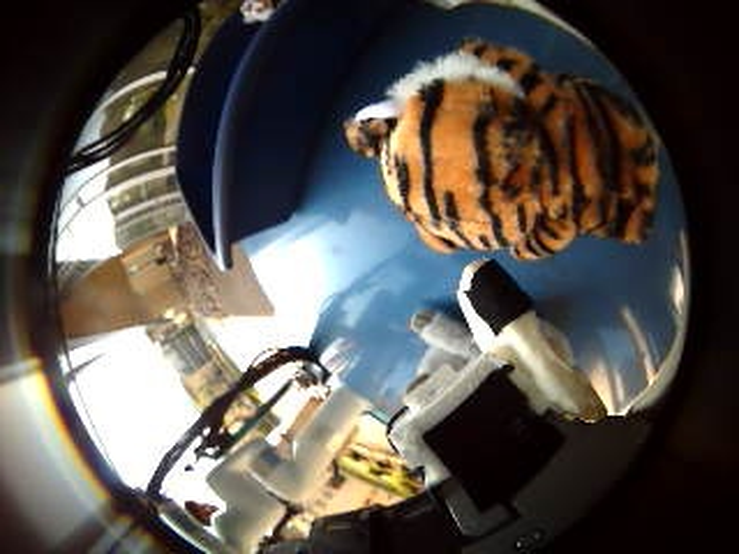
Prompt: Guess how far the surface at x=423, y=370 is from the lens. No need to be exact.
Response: I'd say 0.13 m.

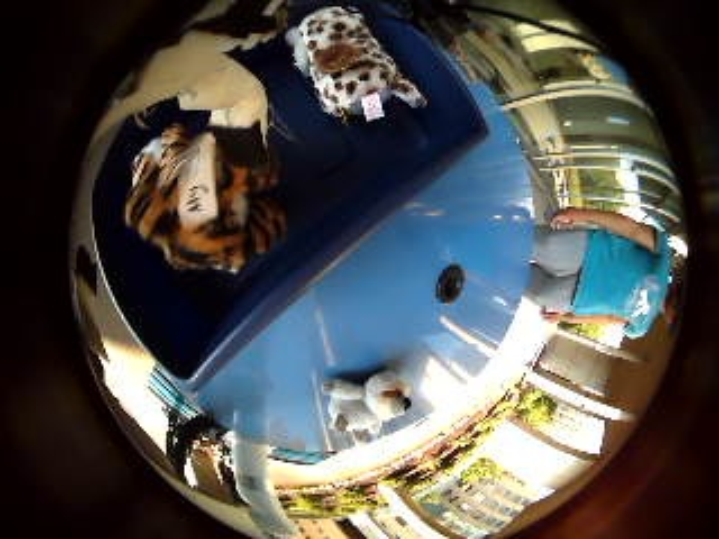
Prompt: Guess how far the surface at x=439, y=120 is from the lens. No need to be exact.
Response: I'd say 0.18 m.

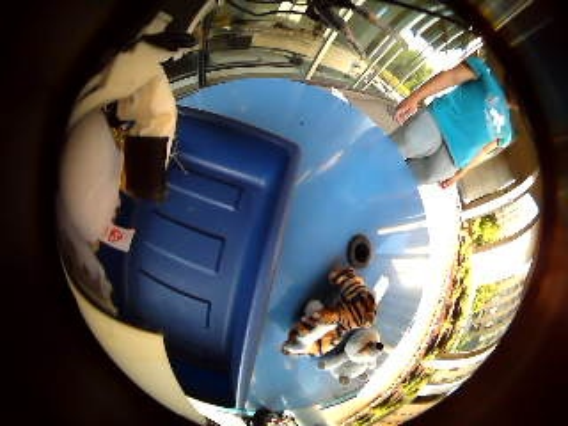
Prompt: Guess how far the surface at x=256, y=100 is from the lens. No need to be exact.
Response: I'd say 0.28 m.

